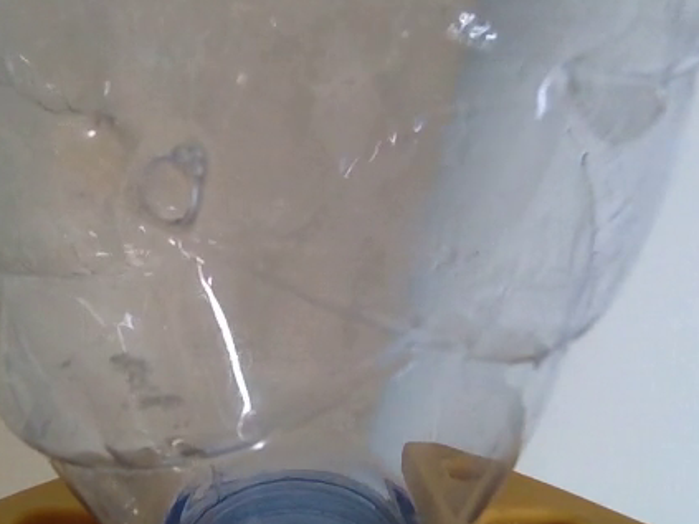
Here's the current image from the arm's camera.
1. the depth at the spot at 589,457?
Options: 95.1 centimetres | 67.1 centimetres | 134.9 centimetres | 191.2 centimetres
67.1 centimetres
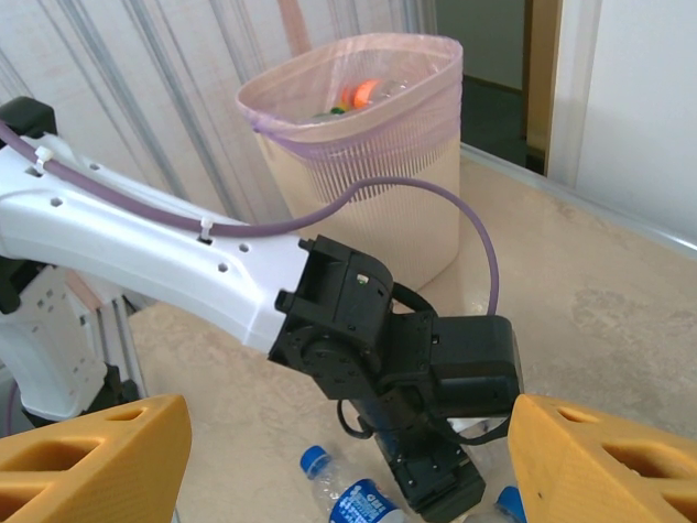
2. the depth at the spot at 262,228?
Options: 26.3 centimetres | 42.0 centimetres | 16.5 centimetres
26.3 centimetres
